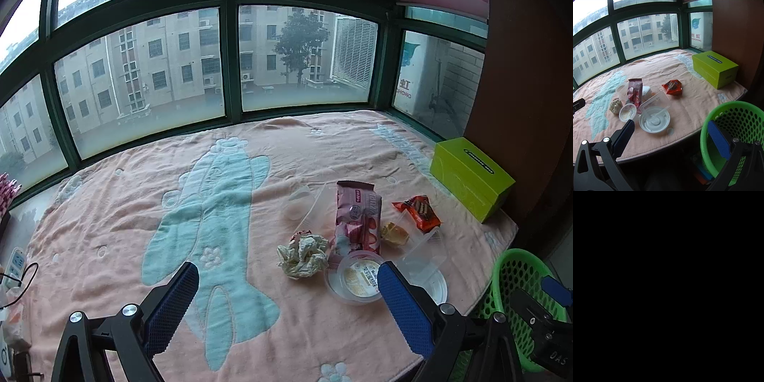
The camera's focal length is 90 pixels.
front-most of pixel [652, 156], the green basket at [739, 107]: Pixel [652, 156].
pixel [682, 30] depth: 70.6 cm.
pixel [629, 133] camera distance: 9.3 cm.
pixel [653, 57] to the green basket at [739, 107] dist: 71.2 cm.
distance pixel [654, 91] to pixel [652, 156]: 26.0 cm.
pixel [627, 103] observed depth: 31.2 cm.
